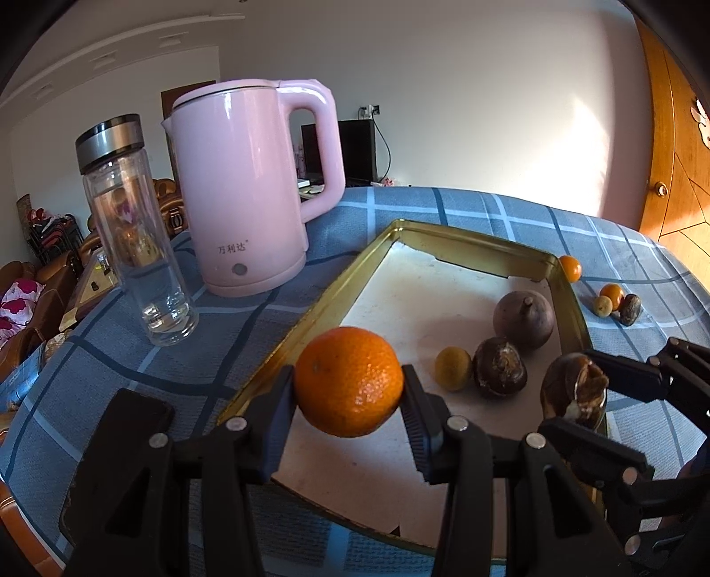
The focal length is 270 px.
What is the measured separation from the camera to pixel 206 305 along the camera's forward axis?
0.904 feet

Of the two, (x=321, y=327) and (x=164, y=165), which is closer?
(x=321, y=327)

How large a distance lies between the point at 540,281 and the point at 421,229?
15.4 cm

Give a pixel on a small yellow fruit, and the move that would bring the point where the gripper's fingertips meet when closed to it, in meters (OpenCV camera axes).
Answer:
[453,369], offset (0.068, 0.007, 0.030)

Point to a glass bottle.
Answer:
(133, 231)

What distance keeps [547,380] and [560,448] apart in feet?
0.100

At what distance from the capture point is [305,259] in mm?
329

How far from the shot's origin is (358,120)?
5.198ft

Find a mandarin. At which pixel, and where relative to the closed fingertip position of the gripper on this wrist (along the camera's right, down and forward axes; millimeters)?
[349, 381], offset (1, -8, -38)

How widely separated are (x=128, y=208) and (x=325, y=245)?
241 millimetres

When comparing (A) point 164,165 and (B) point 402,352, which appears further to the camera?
(A) point 164,165

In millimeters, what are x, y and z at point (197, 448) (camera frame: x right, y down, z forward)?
(-47, 45, 66)

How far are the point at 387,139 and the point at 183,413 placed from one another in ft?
6.123

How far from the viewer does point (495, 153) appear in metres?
1.114

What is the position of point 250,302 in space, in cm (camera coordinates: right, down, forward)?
(-10.1, 0.0, 27.1)

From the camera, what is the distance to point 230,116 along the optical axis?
188mm

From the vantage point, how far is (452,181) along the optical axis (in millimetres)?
1392

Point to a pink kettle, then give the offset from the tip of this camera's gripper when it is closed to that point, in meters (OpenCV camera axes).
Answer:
(253, 187), offset (-0.091, -0.148, 0.105)

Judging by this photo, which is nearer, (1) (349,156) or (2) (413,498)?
(2) (413,498)

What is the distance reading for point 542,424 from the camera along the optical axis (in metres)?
0.080

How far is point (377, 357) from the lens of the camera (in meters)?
0.099
